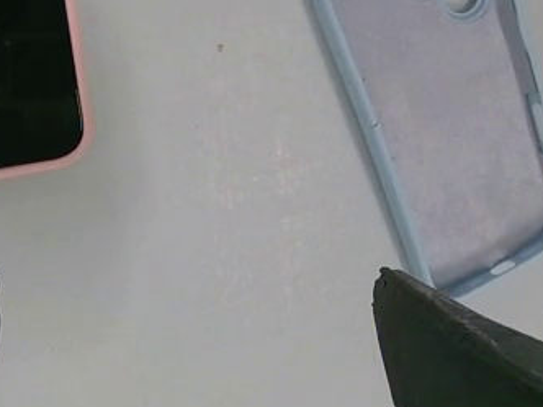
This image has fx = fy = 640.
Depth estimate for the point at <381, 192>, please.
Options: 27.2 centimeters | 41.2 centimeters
27.2 centimeters
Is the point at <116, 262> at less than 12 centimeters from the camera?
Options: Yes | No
No
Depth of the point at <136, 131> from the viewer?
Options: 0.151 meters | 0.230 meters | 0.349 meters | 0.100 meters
0.230 meters
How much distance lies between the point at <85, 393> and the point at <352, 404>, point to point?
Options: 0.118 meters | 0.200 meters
0.118 meters
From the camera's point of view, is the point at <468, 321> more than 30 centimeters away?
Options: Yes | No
No
